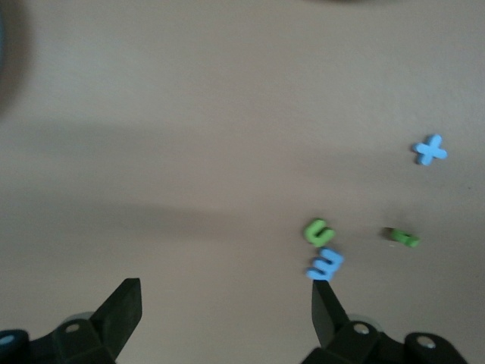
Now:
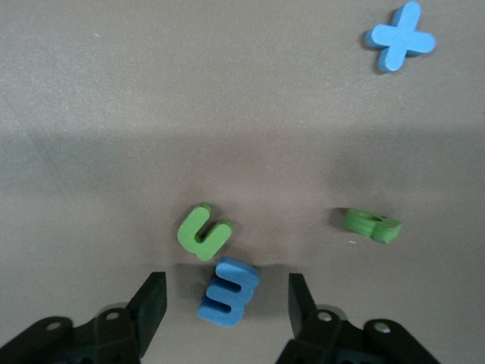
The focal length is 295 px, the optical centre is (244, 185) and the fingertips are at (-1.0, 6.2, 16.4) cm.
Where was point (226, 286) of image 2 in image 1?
[325, 261]
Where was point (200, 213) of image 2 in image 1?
[318, 223]
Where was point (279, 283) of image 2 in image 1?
[351, 263]
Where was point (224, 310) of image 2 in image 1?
[321, 274]
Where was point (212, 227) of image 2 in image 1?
[324, 230]
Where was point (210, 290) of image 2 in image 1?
[316, 262]
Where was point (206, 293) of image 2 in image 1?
[312, 264]
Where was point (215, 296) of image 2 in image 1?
[318, 266]
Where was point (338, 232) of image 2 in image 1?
[385, 240]
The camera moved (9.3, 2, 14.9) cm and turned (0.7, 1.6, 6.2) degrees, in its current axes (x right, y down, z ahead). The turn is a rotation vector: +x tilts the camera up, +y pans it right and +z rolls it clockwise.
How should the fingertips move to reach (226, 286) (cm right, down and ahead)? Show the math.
In image 1: (325, 261)
Lens distortion: small
With the camera's turn undone = (325, 261) rotated by (-0.7, -1.6, -6.2) degrees = (324, 256)
Shift in x = 324 - 226 = 98 px
Pixels from centre = 324 - 244 = 80 px
Depth = (focal length × move right - pixels from centre × move ahead) / shift = (295 × 9.3 - 80 × 14.9) / 98 = (2743.5 - 1192) / 98 = 1551.5 / 98 = 15.8 cm
Right of the camera = (x - centre x) × depth / focal length = (226 - 244) × 15.8 / 295 = -1.0 cm
Down from the camera = (y - centre y) × depth / focal length = (286 - 185) × 15.8 / 295 = 5.4 cm
From the fingertips = (right, down, depth) - fingertips = (-1.0, 5.4, 15.8) - (-1.0, 6.2, 16.4) = (0.0, -0.8, -0.6) cm
Between the fingers? yes
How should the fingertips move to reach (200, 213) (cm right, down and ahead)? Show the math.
In image 1: (318, 223)
Lens distortion: small
With the camera's turn undone = (318, 223) rotated by (-0.7, -1.6, -6.2) degrees = (313, 219)
Shift in x = 313 - 200 = 113 px
Pixels from centre = 313 - 244 = 69 px
Depth = (focal length × move right - pixels from centre × move ahead) / shift = (295 × 9.3 - 69 × 14.9) / 113 = (2743.5 - 1028.1) / 113 = 1715.4 / 113 = 15.2 cm
Right of the camera = (x - centre x) × depth / focal length = (200 - 244) × 15.2 / 295 = -2.3 cm
Down from the camera = (y - centre y) × depth / focal length = (213 - 185) × 15.2 / 295 = 1.4 cm
From the fingertips = (right, down, depth) - fingertips = (-2.3, 1.4, 15.2) - (-1.0, 6.2, 16.4) = (-1.3, -4.8, -1.2) cm
Between the fingers? no
